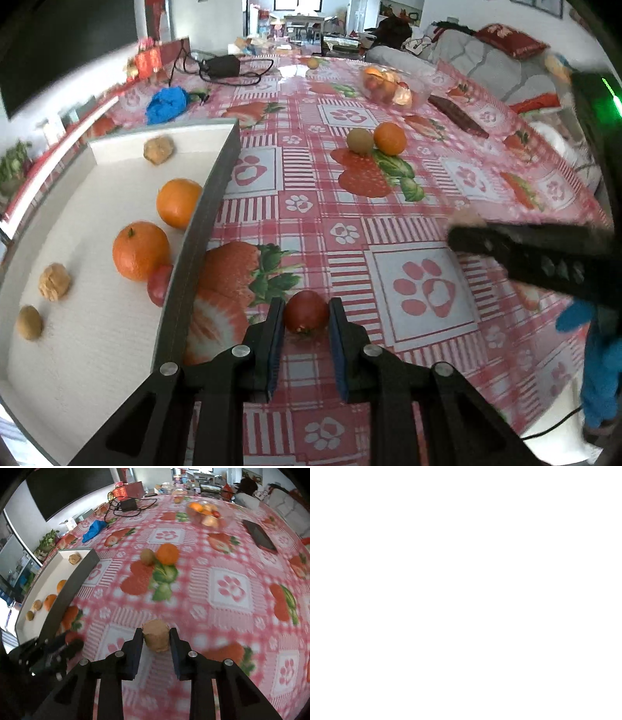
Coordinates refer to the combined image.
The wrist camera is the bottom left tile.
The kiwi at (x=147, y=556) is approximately 2.5 centimeters in width.
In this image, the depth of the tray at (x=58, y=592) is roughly 17.0 centimeters.
